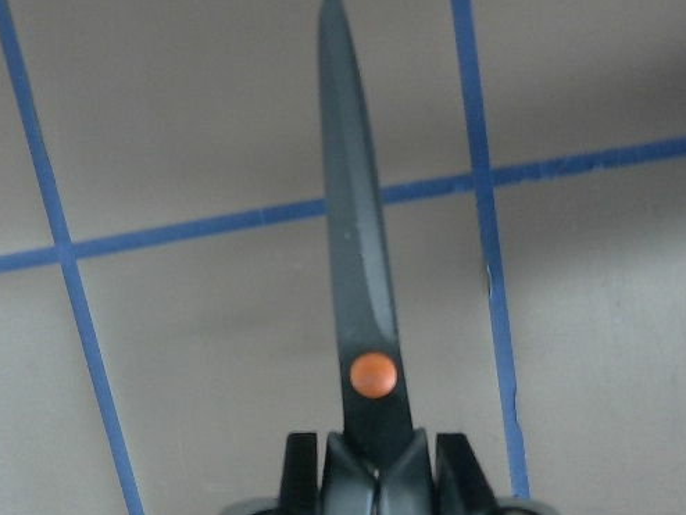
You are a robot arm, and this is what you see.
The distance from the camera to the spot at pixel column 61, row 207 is 37 centimeters.
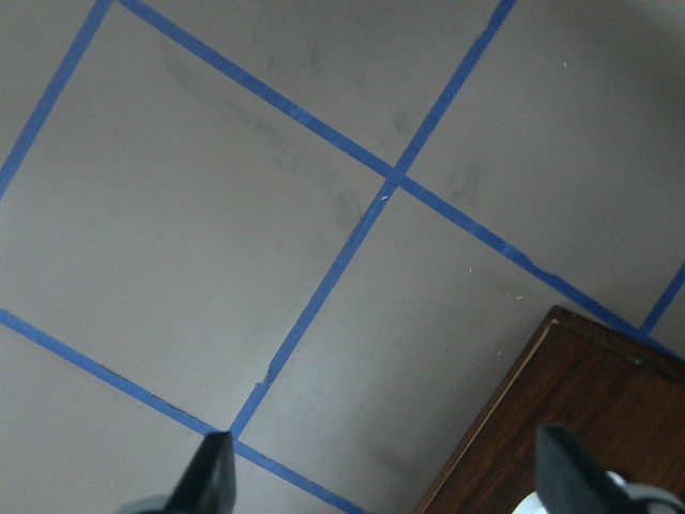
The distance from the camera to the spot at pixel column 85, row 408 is 38 centimeters.
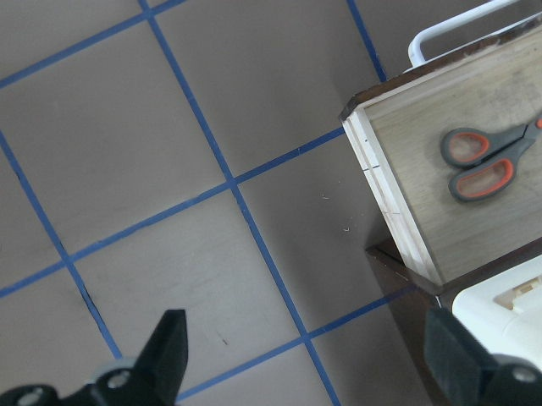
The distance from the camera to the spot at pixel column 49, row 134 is 52 centimeters.
